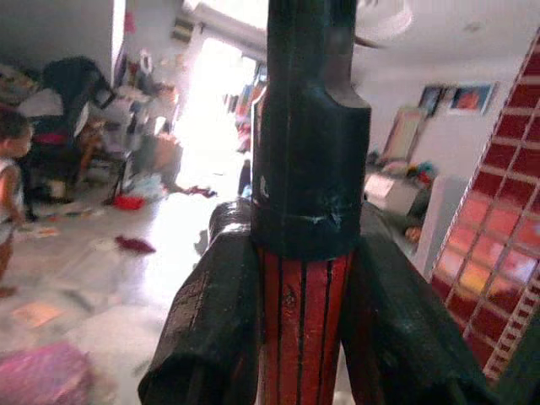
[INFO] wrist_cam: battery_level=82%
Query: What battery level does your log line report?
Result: The log line reports a battery level of 82%.
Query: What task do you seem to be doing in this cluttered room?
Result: I seem to be holding up a long object in my gripper, though the wider task isn't clear.
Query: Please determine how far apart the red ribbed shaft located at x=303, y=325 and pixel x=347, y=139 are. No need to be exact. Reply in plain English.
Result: The straight-line distance between the red ribbed shaft located at x=303, y=325 and pixel x=347, y=139 is 4 centimetres.
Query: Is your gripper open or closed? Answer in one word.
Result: Closed
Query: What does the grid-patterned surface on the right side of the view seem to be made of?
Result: It seems to be made of shiny red tiles with pale lines between them.
